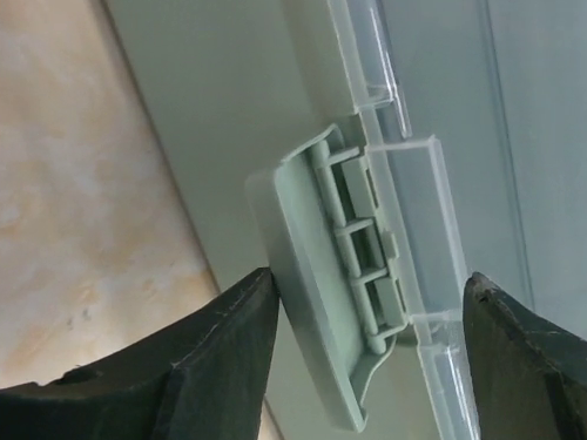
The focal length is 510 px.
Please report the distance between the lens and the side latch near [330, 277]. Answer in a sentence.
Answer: The side latch near [330, 277] sits about 16.3 centimetres away.
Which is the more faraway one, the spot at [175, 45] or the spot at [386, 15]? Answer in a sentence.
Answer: The spot at [175, 45] is further away.
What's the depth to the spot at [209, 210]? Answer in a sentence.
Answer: I'd estimate 23.5 centimetres.
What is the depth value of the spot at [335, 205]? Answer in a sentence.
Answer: It's about 16.3 centimetres away.
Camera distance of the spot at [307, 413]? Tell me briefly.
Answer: 26.9 centimetres from the camera.
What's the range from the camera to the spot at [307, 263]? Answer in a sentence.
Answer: The camera is 14.5 centimetres from the spot at [307, 263].
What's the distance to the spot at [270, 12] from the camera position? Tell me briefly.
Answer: Approximately 17.1 centimetres.
